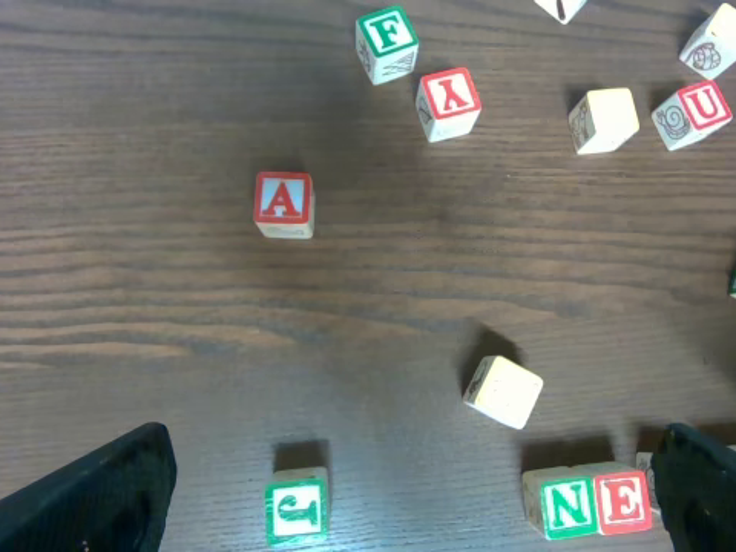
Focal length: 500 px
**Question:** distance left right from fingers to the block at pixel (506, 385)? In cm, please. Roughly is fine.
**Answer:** 5 cm right

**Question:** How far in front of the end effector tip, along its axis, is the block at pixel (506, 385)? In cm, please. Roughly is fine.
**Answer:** 15 cm

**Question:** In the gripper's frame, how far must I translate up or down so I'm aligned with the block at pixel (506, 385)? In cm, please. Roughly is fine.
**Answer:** 10 cm down

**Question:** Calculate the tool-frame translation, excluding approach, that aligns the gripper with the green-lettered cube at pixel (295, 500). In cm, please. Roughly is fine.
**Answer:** 6 cm left, 14 cm down

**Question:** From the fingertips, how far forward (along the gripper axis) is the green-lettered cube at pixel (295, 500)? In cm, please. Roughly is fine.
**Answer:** 10 cm

